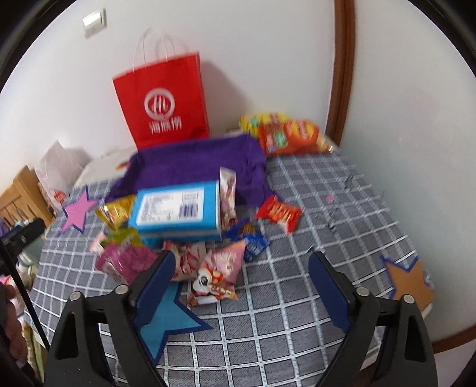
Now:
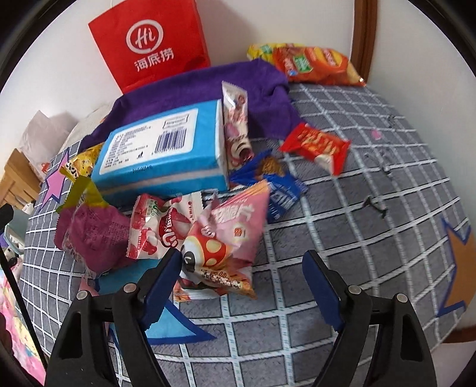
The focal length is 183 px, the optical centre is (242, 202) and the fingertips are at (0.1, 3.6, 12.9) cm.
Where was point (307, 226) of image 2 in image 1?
[268, 265]
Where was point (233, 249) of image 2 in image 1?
[226, 276]
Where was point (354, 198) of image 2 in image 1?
[302, 247]
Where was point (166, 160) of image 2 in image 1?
[187, 223]
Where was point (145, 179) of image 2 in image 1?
[170, 232]
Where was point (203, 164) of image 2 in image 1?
[208, 228]
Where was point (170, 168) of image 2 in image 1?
[189, 228]
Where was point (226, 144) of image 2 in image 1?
[221, 214]
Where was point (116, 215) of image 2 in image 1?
[149, 252]
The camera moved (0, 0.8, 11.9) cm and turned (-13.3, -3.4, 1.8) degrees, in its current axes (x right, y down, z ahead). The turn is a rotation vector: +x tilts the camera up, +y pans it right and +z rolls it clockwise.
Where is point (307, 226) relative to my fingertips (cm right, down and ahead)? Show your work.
Match in image 1: (268, 265)
Lens distortion: small
With the camera's turn undone = (268, 265) rotated by (13.3, 3.4, -1.8) degrees = (279, 220)
Parallax in x = 279 - 307 = -28 px
Pixels from centre = 279 - 242 = 37 px
Depth = (focal length × move right - pixels from centre × move ahead) / parallax = (183 × 0 - 37 × 11.9) / (-28) = (0 - 440.3) / (-28) = -440.3 / (-28) = 15.7 cm
Right of the camera ≈ 5.9 cm
Down from the camera ≈ 2.2 cm
Offset = (right, down, depth) - fingertips = (5.9, 2.2, 15.7) - (0.1, 3.6, 12.9) = (5.8, -1.4, 2.8) cm
Would the fingertips close on that exact spot? no
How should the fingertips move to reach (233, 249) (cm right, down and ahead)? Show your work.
Match in image 1: (226, 276)
Lens distortion: too large to triangulate
Depth by eye ≈ 10.8 cm
Right of the camera = (x - centre x) × depth / focal length = (233 - 242) × 10.8 / 183 = -0.5 cm
Down from the camera = (y - centre y) × depth / focal length = (249 - 202) × 10.8 / 183 = 2.8 cm
Offset = (right, down, depth) - fingertips = (-0.5, 2.8, 10.8) - (0.1, 3.6, 12.9) = (-0.6, -0.8, -2.1) cm
Would the fingertips close on that exact spot? maybe
